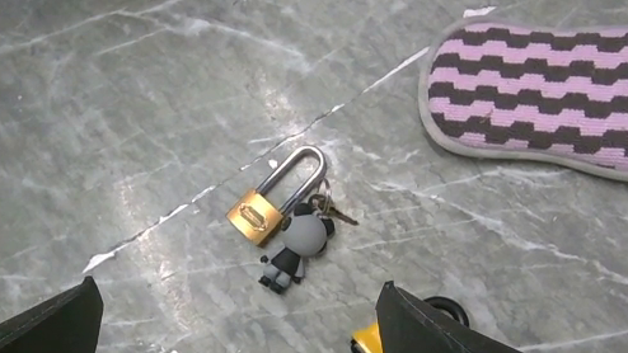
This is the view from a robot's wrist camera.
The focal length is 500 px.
Question: How far forward of the tool tip is the padlock at (x=252, y=216), along the tool axis?
Answer: 13.4 centimeters

Question: Compute the lateral displacement of the padlock at (x=252, y=216) from the center of the fingertips.
Answer: right by 0.3 centimeters

